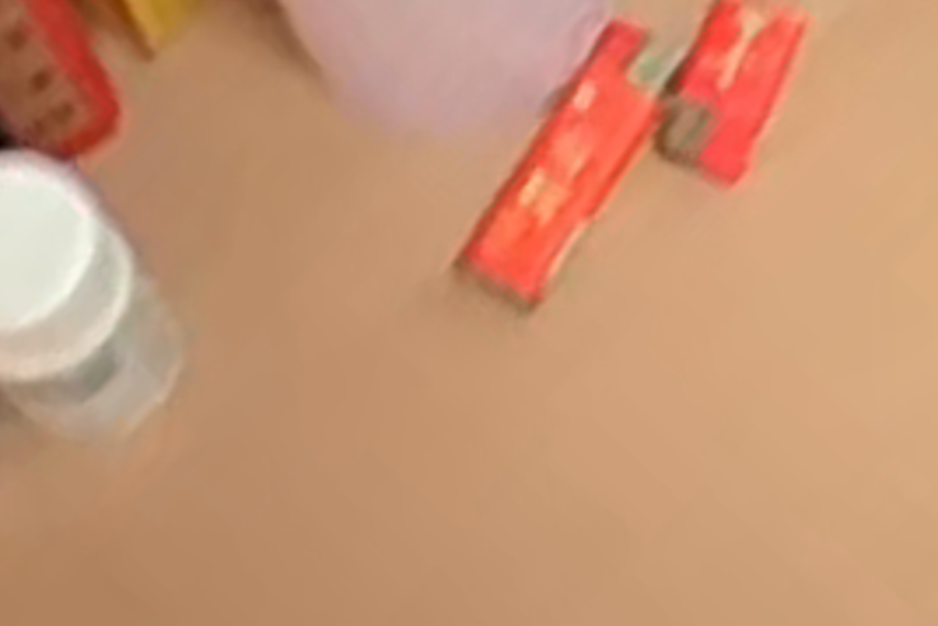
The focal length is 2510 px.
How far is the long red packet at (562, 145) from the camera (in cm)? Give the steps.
Edge pixels: (652, 40), (486, 290)
Real size ~ 7.5 cm
Apparent size = sqrt((652 - 486)**2 + (290 - 40)**2) = 300 px
Depth = focal length * real size / apparent size = 2510 * 7.5 / 300 = 62.8 cm
